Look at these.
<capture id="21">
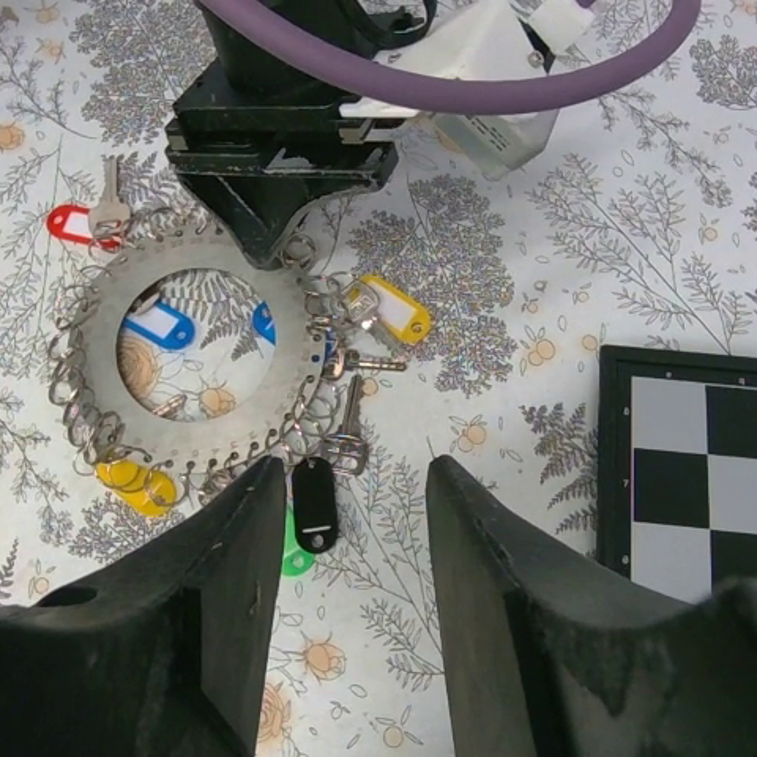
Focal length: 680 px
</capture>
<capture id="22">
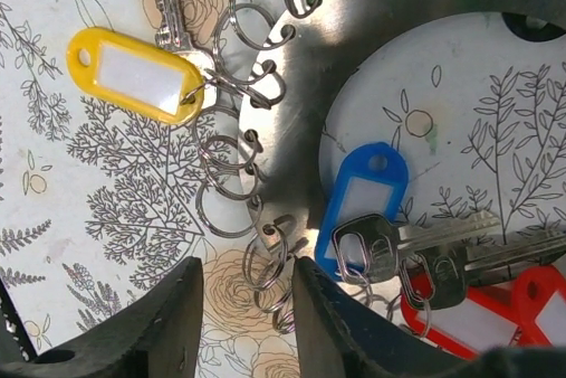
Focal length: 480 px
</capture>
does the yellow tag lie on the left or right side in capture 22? Left
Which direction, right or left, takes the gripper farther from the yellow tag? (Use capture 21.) Right
